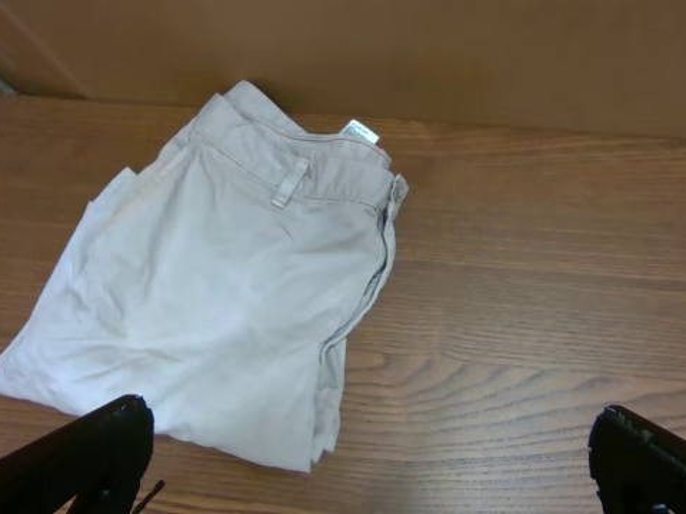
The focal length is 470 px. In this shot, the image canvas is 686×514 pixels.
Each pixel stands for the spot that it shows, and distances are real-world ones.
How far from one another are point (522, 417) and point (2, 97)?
0.644 m

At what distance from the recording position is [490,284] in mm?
411

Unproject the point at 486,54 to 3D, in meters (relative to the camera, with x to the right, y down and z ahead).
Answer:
(0.125, -0.175, 0.393)

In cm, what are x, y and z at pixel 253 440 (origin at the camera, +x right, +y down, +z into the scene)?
(-6.2, 12.8, 32.7)

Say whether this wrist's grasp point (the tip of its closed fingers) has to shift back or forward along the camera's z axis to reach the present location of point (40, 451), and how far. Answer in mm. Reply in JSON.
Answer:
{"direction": "back", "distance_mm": 24}

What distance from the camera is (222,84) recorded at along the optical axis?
0.482 meters

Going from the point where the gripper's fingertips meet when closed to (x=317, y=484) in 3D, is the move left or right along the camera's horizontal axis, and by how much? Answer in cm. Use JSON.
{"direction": "left", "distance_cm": 2.4}

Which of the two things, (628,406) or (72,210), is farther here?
(72,210)

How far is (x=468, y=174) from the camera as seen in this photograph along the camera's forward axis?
1.515 feet

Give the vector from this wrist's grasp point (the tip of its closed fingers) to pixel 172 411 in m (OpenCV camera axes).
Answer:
(-0.126, 0.076, 0.243)

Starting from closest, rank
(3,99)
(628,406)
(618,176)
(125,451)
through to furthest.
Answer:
(125,451)
(628,406)
(618,176)
(3,99)

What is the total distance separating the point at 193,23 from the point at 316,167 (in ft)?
0.537

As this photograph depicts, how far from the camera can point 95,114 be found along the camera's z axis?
533mm

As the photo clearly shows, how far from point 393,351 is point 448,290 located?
0.074 meters

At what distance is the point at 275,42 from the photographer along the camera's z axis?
1.364 feet

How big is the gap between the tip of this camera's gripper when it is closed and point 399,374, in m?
0.299

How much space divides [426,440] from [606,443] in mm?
295

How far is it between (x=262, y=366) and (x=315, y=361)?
40 millimetres

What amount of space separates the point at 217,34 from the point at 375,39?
0.461 feet

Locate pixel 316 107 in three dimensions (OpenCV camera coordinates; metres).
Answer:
(-0.027, -0.159, 0.498)

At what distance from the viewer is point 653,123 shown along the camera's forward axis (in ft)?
1.438

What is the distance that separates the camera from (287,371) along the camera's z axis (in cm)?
34.2

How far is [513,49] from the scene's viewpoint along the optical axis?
15.09 inches

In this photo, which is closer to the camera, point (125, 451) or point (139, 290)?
point (125, 451)

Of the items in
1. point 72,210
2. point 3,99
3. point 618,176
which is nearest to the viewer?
point 618,176

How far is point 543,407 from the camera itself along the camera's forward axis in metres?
0.363
